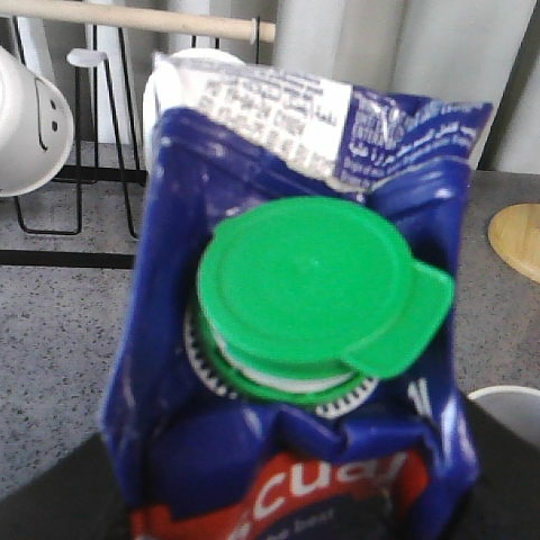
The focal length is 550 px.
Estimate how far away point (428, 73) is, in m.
0.570
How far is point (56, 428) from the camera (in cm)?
31.4
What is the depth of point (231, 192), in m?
0.080
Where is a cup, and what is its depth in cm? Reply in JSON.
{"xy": [8, 118], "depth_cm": 30.7}
